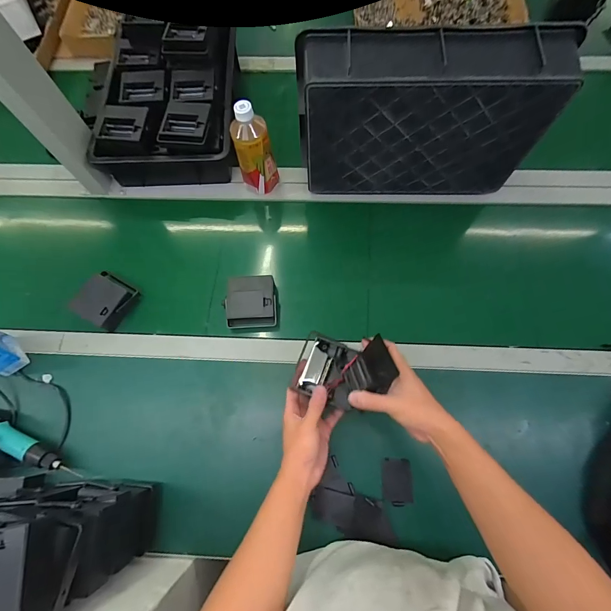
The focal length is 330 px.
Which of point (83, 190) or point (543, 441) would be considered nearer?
point (543, 441)

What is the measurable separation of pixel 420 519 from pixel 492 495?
7.89 inches

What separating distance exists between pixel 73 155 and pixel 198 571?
759 millimetres

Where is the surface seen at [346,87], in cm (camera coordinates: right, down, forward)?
(5.7, -30.8, 47.1)

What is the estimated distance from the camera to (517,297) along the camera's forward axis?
2.615ft

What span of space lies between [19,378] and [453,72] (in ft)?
2.839

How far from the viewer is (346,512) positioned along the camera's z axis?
51.9 cm

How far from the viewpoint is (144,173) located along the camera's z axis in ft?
2.247

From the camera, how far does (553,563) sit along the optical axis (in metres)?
0.313

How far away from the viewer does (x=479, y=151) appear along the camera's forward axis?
58.0 cm

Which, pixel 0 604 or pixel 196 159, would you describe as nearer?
pixel 0 604

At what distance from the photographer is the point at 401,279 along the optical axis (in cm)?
109.2

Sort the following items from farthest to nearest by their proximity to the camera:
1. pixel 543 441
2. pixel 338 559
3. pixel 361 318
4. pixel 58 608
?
pixel 361 318
pixel 543 441
pixel 338 559
pixel 58 608

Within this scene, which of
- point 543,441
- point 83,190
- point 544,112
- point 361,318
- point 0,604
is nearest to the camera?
point 0,604

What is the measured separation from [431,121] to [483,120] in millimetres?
78

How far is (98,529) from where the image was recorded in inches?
15.41

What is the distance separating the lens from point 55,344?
62.8 cm

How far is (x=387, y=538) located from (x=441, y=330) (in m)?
0.646

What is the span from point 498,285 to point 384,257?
0.372m

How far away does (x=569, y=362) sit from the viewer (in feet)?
1.894

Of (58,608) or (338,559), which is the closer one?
(58,608)

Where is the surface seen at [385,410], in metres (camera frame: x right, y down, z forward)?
(0.097, 0.128, 0.408)

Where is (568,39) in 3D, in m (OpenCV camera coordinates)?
(0.365, -0.370, 0.465)
